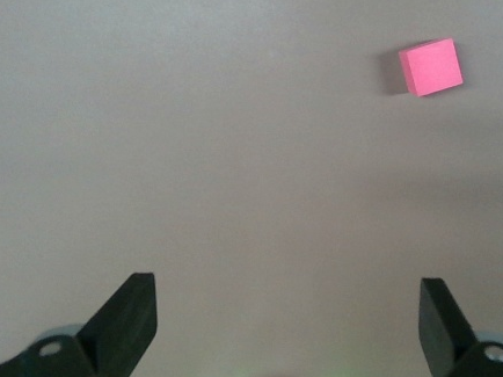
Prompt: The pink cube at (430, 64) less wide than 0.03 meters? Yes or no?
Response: No

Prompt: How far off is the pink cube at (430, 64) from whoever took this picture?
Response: 22.2 inches

